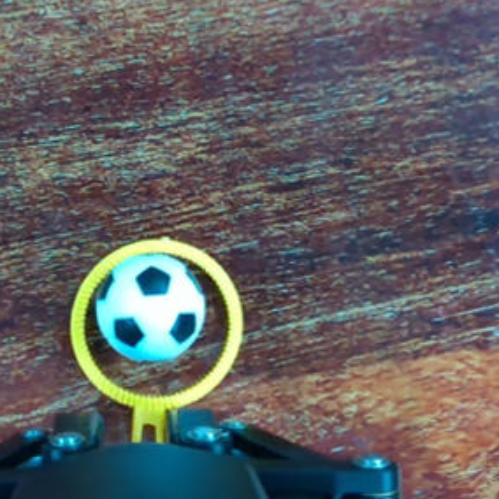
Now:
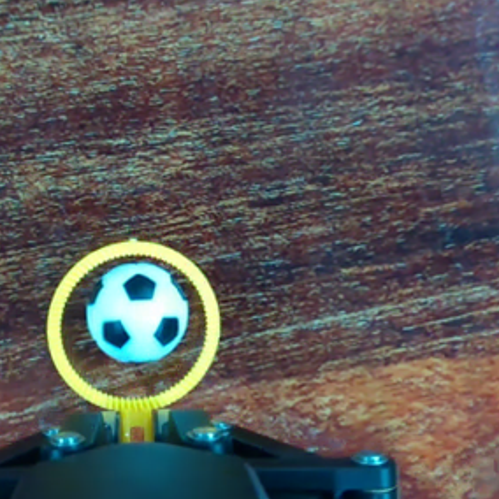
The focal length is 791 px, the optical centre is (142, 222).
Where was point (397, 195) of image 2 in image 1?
[426, 177]
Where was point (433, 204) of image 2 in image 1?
[463, 186]
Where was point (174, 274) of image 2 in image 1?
[190, 266]
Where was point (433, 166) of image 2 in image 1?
[463, 145]
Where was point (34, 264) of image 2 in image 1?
[39, 257]
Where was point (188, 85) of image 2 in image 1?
[201, 62]
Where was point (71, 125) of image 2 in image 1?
[75, 107]
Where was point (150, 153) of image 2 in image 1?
[160, 136]
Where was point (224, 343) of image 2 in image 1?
[244, 338]
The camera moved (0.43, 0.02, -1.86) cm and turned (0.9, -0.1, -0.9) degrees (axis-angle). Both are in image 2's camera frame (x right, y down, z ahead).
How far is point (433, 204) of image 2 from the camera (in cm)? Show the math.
Match in image 1: (463, 186)
Lens distortion: small
With the camera's turn undone = (463, 186) rotated by (-0.9, 0.1, 0.9) degrees = (465, 203)
Disparity in x = 465 - 433 = 32 px
Pixels from centre = 465 - 142 = 323 px
Depth = (focal length * move right - pixels from centre * move ahead) / disparity = (791 * 0.43 - 323 * (-1.86)) / 32 = (340.13 - (-600.78)) / 32 = 940.91 / 32 = 29.4 cm
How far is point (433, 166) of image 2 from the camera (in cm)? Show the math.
Match in image 1: (463, 145)
Lens distortion: small
With the camera's turn undone = (463, 145) rotated by (-0.9, 0.1, 0.9) degrees = (465, 163)
Disparity in x = 465 - 433 = 32 px
Pixels from centre = 465 - 142 = 323 px
Depth = (focal length * move right - pixels from centre * move ahead) / disparity = (791 * 0.43 - 323 * (-1.86)) / 32 = (340.13 - (-600.78)) / 32 = 940.91 / 32 = 29.4 cm
